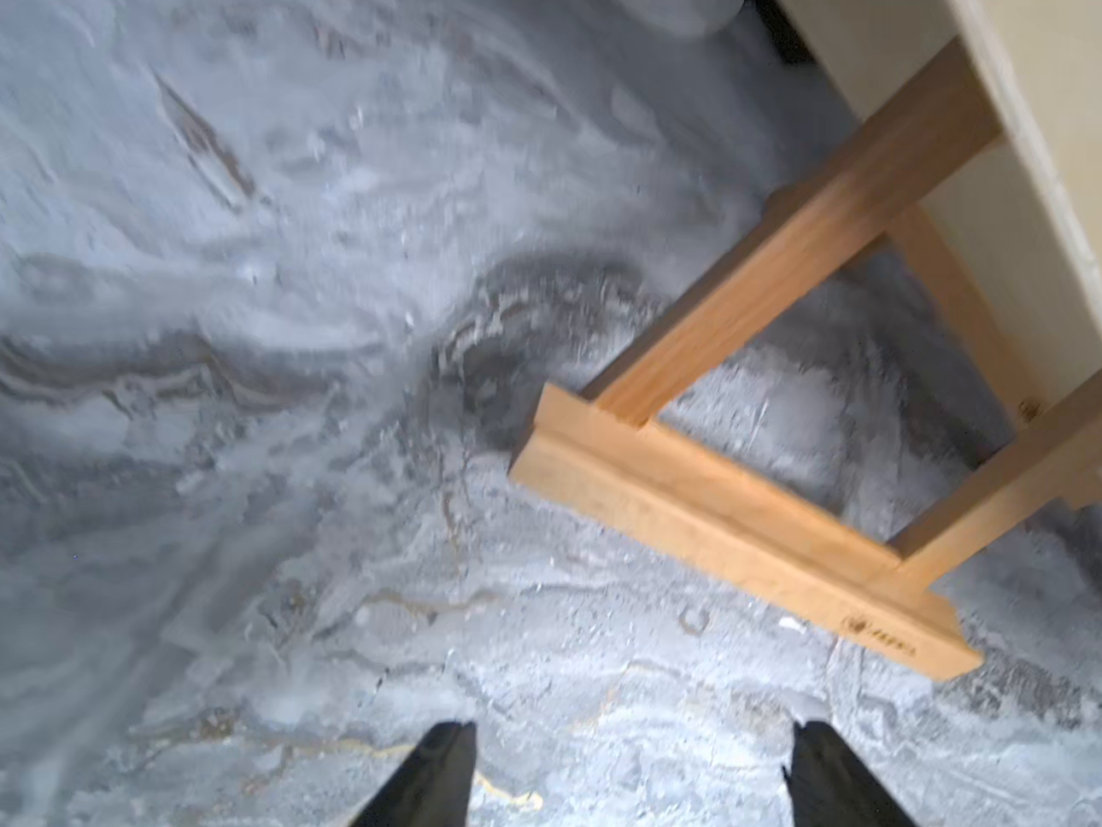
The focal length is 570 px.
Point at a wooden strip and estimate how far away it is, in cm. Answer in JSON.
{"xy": [764, 290], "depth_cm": 15.6}
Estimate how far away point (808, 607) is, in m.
0.204
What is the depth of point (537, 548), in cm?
21.7
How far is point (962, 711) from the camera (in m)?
0.289
